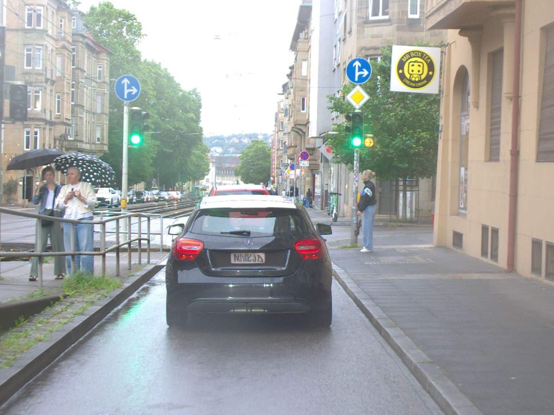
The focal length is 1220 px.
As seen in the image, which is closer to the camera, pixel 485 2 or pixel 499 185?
pixel 485 2

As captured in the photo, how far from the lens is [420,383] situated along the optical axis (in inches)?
376

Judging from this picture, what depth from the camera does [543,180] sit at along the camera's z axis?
18.2 m

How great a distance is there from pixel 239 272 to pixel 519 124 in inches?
361

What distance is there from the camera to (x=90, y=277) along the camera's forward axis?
1631 centimetres

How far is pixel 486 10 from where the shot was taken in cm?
2000

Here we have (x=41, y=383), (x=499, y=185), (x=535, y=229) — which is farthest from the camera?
(x=499, y=185)

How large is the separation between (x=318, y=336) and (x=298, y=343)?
1.15 feet

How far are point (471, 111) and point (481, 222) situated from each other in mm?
3373

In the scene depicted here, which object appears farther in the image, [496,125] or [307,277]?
[496,125]

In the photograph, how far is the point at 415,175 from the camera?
4689 cm

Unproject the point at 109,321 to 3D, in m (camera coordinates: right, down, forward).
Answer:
(-1.85, 1.26, 13.54)

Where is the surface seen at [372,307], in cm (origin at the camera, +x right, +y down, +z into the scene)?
(116, 122, 1496)

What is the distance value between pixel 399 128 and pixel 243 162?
3395 cm

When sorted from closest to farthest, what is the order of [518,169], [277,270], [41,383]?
[41,383]
[277,270]
[518,169]

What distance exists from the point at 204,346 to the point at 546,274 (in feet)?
25.1

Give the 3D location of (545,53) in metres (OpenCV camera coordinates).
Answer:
(4.05, -2.31, 18.42)

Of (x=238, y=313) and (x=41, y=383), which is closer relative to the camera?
(x=41, y=383)

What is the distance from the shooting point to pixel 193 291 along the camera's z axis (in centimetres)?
1232

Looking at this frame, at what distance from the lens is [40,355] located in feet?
32.9

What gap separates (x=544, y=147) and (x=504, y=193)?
3.05 meters

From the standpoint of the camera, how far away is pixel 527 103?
1915 cm

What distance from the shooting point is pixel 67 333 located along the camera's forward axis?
11.5m
